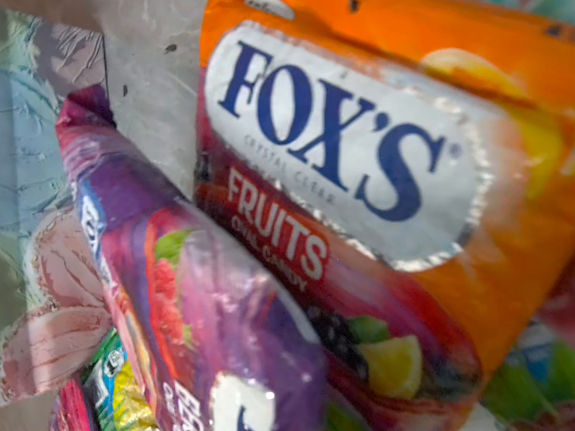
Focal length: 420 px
### Depth-wise, how much farther is the point at [282, 108] than the point at [518, 16]? Tell me briefly.
Around 1.3 in deeper.

### Compute the depth of the point at [387, 64] in camera coordinates. Tell me briefly.
Approximately 3.6 in.

### Judging by depth only, is the point at [452, 97] nearer to the viewer than the point at [266, 247]? Yes or no?
yes

### Straight-line distance, the point at [538, 88] to the point at [518, 16]? Tell me briefly.
I'd say 0.5 in.

### what is distance of the point at [55, 342] to the camera
Tell me briefly.
About 9.2 in.

### Report the depth value at the point at [538, 88]. Tell me briefly.
Roughly 2.8 in.

### Tell me how far it is between the point at [266, 247] and the point at [55, 342]. Tell me briefly.
That's roughly 7.0 in.

